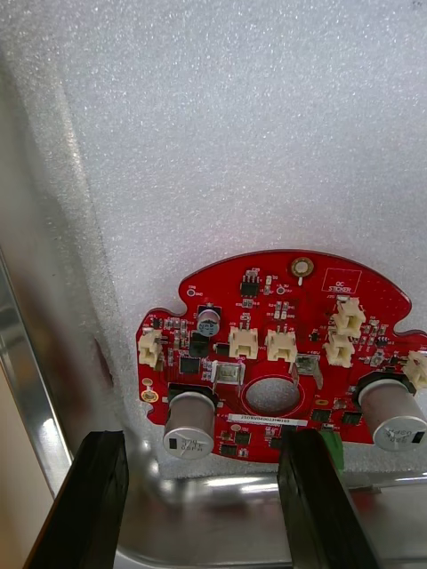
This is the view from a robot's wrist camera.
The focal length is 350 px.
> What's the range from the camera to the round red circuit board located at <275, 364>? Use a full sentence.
From the look of it, the round red circuit board located at <275, 364> is 0.110 m from the camera.
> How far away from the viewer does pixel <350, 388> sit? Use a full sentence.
The camera's distance to pixel <350, 388> comes out to 0.114 m.
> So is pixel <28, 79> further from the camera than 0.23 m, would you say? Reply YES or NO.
NO.
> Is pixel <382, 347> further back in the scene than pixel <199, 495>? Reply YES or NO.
NO.
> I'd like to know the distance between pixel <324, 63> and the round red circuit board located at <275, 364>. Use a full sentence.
From pixel <324, 63> to the round red circuit board located at <275, 364> it is 0.087 m.
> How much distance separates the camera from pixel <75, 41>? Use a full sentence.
Looking through the camera, pixel <75, 41> is about 0.093 m away.
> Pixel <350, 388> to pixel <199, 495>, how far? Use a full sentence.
distance from pixel <350, 388> to pixel <199, 495> is roughly 0.074 m
